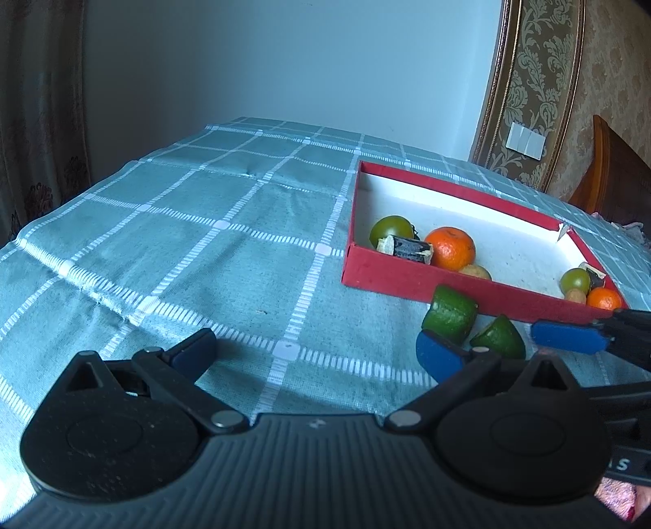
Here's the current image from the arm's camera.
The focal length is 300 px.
Find the red tray. Give the pixel, then the depth in inches. -> 391,281, 8 inches
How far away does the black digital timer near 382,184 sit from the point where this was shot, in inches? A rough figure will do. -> black digital timer not found
